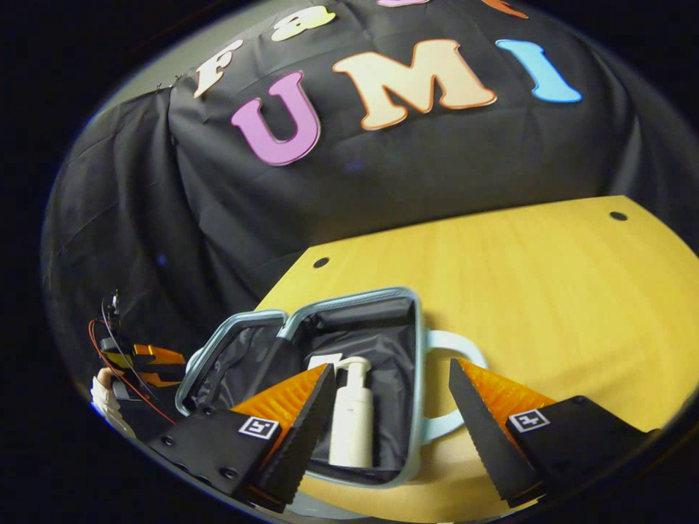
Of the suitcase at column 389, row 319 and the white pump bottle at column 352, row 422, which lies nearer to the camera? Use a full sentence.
Weighing the suitcase at column 389, row 319 against the white pump bottle at column 352, row 422 for camera distance, the nearer is the white pump bottle.

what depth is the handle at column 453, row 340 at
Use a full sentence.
The depth of the handle at column 453, row 340 is 25.1 cm.

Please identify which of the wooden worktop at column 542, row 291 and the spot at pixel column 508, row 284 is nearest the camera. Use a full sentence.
Checking the wooden worktop at column 542, row 291 against the spot at pixel column 508, row 284, the one with less depth is the wooden worktop at column 542, row 291.

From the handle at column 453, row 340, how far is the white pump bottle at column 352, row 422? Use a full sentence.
The direct distance between the handle at column 453, row 340 and the white pump bottle at column 352, row 422 works out to 16.7 cm.

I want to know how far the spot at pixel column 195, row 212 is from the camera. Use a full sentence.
Seen from the camera, the spot at pixel column 195, row 212 lies at a depth of 83.1 cm.

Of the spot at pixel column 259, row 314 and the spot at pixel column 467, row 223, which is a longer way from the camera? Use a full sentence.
Given the spot at pixel column 259, row 314 and the spot at pixel column 467, row 223, the farther one from the lens is the spot at pixel column 467, row 223.

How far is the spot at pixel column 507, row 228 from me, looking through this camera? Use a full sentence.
The spot at pixel column 507, row 228 appears at a camera distance of 47.3 cm.

